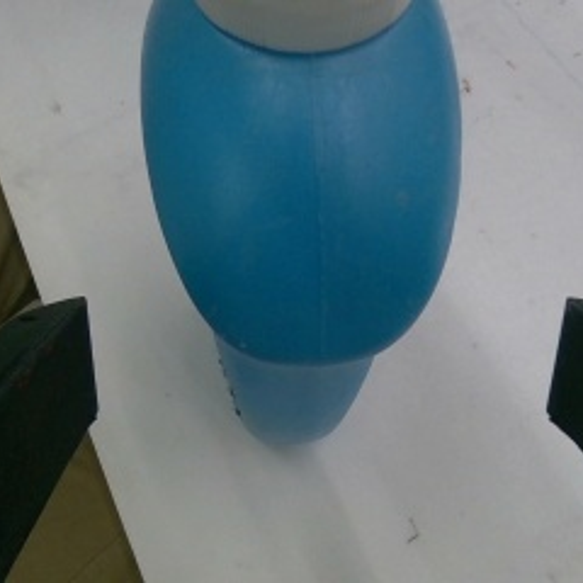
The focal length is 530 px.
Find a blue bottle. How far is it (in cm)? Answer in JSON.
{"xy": [304, 207], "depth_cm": 7.3}
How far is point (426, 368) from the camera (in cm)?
23.2
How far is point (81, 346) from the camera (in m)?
0.091
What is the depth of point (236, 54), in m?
0.069
